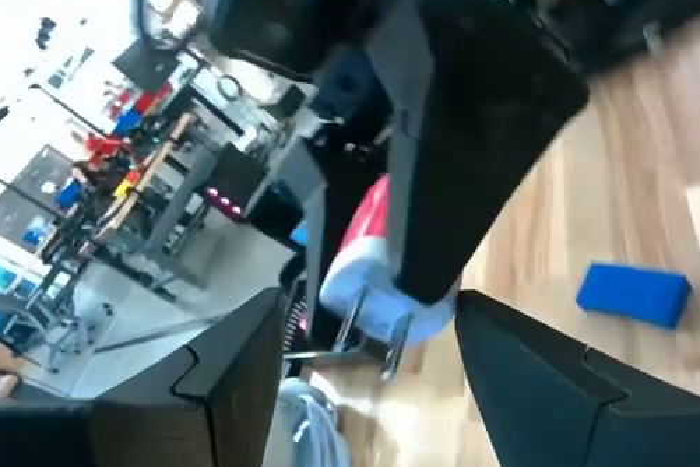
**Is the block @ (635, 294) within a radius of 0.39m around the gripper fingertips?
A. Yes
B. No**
A

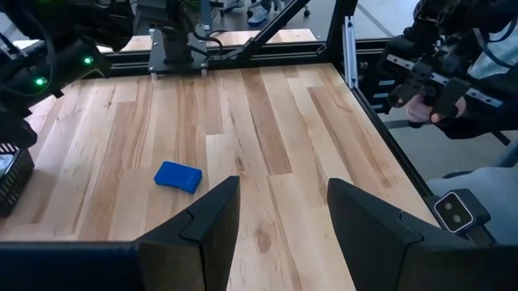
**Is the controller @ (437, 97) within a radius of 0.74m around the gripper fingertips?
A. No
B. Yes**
B

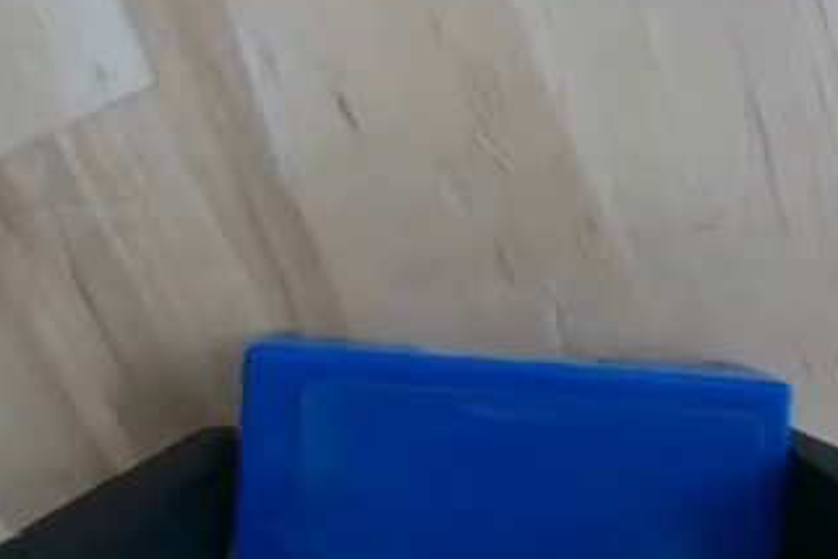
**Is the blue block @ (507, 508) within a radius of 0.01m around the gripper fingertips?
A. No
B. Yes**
A

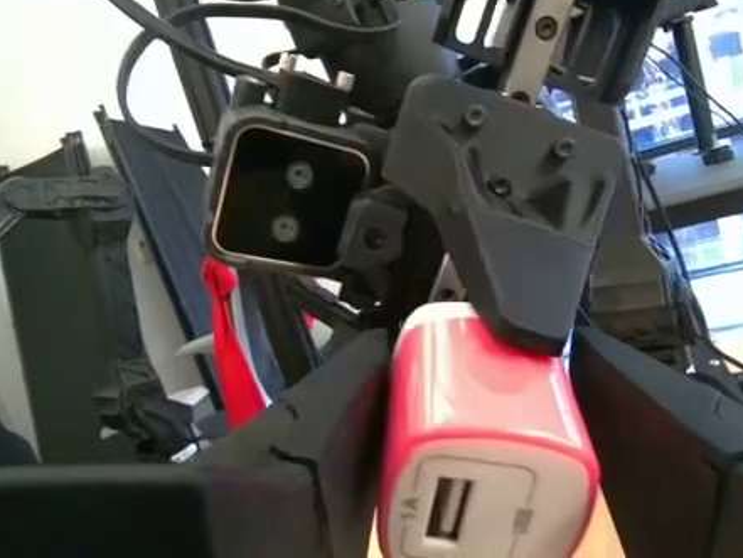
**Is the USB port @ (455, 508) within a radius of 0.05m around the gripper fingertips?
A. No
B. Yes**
B

